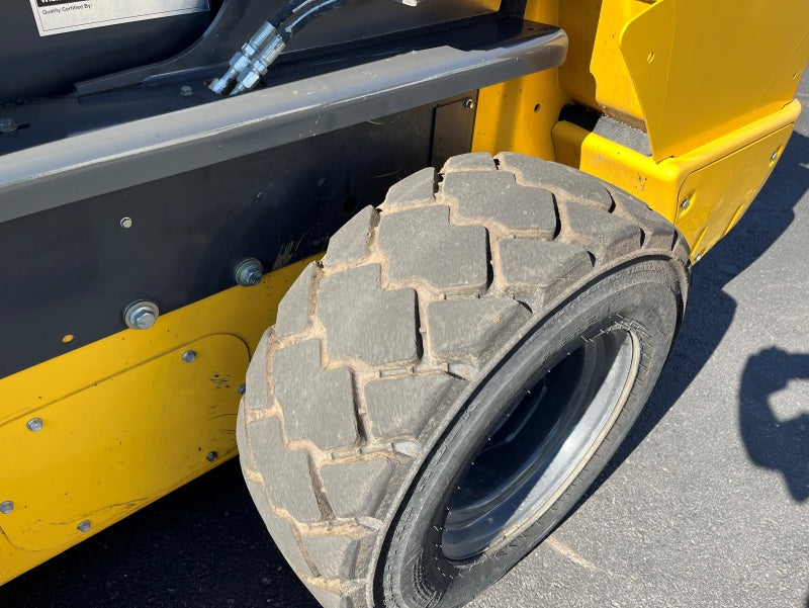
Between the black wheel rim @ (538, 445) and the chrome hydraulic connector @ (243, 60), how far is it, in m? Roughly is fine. 0.8
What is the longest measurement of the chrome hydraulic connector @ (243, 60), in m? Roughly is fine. 0.1
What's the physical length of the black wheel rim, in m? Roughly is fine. 0.4
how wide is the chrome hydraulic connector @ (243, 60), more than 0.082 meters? no
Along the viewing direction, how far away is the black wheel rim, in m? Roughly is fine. 1.7
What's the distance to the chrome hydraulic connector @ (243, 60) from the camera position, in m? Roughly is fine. 1.3
